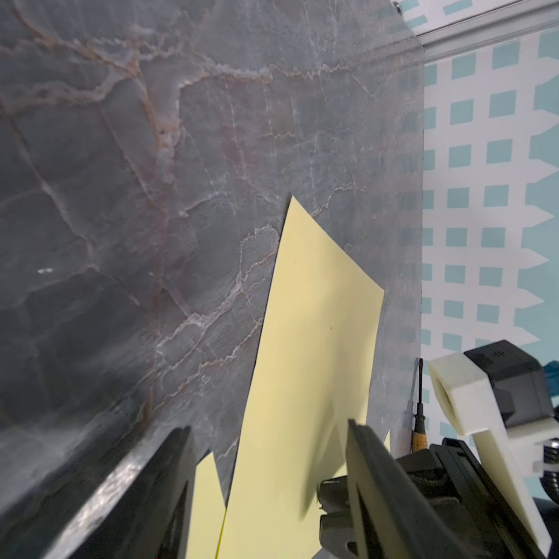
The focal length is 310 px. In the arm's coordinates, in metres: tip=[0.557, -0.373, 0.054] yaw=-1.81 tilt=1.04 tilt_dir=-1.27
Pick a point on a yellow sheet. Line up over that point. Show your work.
Yellow sheet: at (207, 509)
Where the gripper would land: (192, 418)
Gap right in the image ~ 0.009 m
Gap up in the image ~ -0.038 m
Image right, in the arm's axes = (cos(yaw), sin(yaw)) = (cos(-1.81), sin(-1.81)) = (-0.237, -0.972)
Image up, in the arm's axes = (-sin(yaw), cos(yaw)) = (0.972, -0.237)
Move = gap right * image right + gap up * image up = 0.009 * (-0.237, -0.972) + (-0.038) * (0.972, -0.237) = (-0.039, 0.000) m
Goal = tip + move = (0.557, -0.373) + (-0.039, 0.000) = (0.518, -0.373) m
Length of the move = sqrt((-0.039)**2 + 0.000**2) = 0.039 m
Already lined up (within 0.02 m)? 0.039 >= 0.02, so no
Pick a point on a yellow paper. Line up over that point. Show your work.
Yellow paper: at (310, 387)
Where the gripper would land: (192, 418)
Gap right in the image ~ 0.093 m
Gap up in the image ~ -0.018 m, after correcting for the viewing angle (in raw pixels, the point is above the landing spot)
Image right, in the arm's axes = (cos(yaw), sin(yaw)) = (cos(-1.81), sin(-1.81)) = (-0.237, -0.972)
Image up, in the arm's axes = (-sin(yaw), cos(yaw)) = (0.972, -0.237)
Move = gap right * image right + gap up * image up = 0.093 * (-0.237, -0.972) + (-0.018) * (0.972, -0.237) = (-0.040, -0.086) m
Goal = tip + move = (0.557, -0.373) + (-0.040, -0.086) = (0.517, -0.459) m
Length of the move = sqrt((-0.040)**2 + (-0.086)**2) = 0.095 m
Already lined up (within 0.02 m)? 0.095 >= 0.02, so no
